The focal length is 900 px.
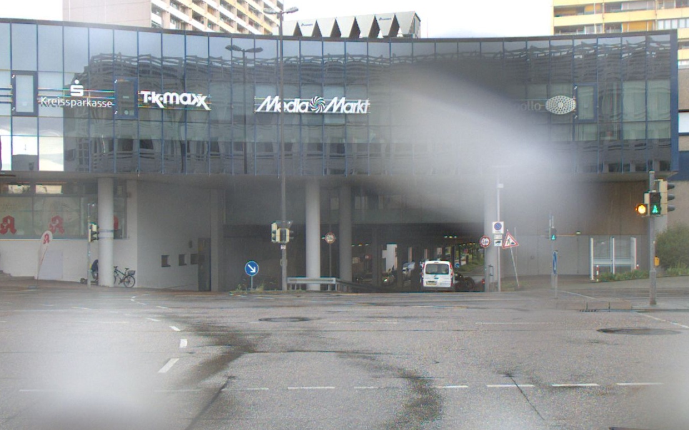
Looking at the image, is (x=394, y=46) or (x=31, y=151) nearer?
(x=31, y=151)

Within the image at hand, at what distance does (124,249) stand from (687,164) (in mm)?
32860

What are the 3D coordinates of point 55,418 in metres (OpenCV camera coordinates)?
(-2.53, 1.70, 7.71)

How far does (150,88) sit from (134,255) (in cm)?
893

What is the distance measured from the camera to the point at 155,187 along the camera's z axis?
2022 inches

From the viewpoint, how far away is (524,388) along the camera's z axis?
9358 millimetres

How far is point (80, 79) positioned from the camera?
1741 inches

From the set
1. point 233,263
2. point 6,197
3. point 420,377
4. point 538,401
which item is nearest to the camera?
point 538,401

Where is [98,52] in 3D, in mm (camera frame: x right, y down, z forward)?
(-12036, -7557, 43456)

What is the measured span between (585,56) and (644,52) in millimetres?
2932

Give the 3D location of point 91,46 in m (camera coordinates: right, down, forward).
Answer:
(-12.33, -7.86, 43.37)

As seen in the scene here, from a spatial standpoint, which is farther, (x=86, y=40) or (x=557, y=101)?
(x=557, y=101)

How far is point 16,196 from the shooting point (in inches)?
1845

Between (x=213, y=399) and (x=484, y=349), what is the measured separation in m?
5.43

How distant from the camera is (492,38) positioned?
48235mm

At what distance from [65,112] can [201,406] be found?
3716cm

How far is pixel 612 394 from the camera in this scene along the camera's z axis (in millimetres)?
8999

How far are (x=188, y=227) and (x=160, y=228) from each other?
4003mm

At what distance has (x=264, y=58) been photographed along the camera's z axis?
1831 inches

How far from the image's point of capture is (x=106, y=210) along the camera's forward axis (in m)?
46.4

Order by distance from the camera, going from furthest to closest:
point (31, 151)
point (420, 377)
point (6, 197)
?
point (6, 197) > point (31, 151) > point (420, 377)

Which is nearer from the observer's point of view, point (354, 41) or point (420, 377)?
point (420, 377)

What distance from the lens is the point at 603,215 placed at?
2155 inches
